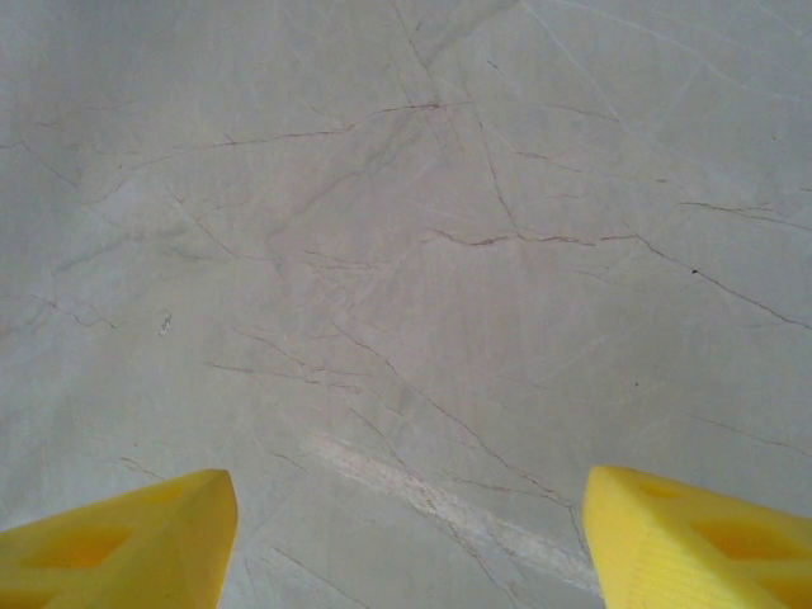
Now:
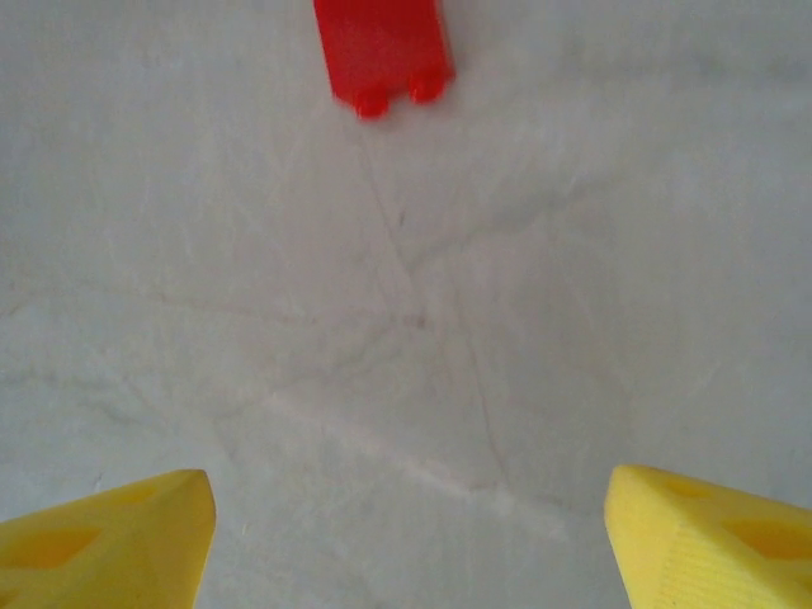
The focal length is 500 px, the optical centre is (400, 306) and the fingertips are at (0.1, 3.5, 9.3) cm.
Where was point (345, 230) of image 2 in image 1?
[375, 48]
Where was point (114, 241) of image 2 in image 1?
[199, 108]
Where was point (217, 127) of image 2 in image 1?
out of view
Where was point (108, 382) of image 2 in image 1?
[184, 227]
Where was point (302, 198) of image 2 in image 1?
[342, 33]
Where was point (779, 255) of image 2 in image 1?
out of view
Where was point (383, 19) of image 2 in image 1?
out of view
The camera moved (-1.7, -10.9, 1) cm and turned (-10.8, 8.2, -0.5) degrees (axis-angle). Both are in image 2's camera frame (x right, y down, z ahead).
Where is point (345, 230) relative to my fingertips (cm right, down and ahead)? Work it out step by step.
Match in image 1: (375, 48)
Lens distortion: small
Without the rotation = (375, 48) rotated by (10.8, -8.2, 0.5) degrees = (297, -93)
Shift in y = -93 - 230 = -323 px
Pixels from centre = -93 - 306 = -399 px
Depth = (focal length * move down - pixels from centre * move ahead) / shift = (500 * (-10.9) - (-399) * 1) / (-323) = (-5450 - (-399)) / (-323) = -5051 / (-323) = 15.6 cm
Right of the camera = (x - centre x) * depth / focal length = (345 - 400) * 15.6 / 500 = -1.7 cm
Down from the camera = (y - centre y) * depth / focal length = (230 - 306) * 15.6 / 500 = -2.4 cm
From the fingertips = (right, down, depth) - fingertips = (-1.7, -2.4, 15.6) - (0.1, 3.5, 9.3) = (-1.8, -5.9, 6.3) cm
Between the fingers? no
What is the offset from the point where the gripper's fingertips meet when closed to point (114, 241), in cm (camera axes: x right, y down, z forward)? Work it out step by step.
Match in image 1: (199, 108)
Lens distortion: small
Without the rotation = (199, 108) rotated by (10.8, -8.2, 0.5) degrees = (85, -35)
Shift in y = -35 - 241 = -276 px
Pixels from centre = -35 - 306 = -341 px
Depth = (focal length * move down - pixels from centre * move ahead) / shift = (500 * (-10.9) - (-341) * 1) / (-276) = (-5450 - (-341)) / (-276) = -5109 / (-276) = 18.5 cm
Right of the camera = (x - centre x) * depth / focal length = (114 - 400) * 18.5 / 500 = -10.6 cm
Down from the camera = (y - centre y) * depth / focal length = (241 - 306) * 18.5 / 500 = -2.4 cm
From the fingertips = (right, down, depth) - fingertips = (-10.6, -2.4, 18.5) - (0.1, 3.5, 9.3) = (-10.7, -5.9, 9.2) cm
Between the fingers? no
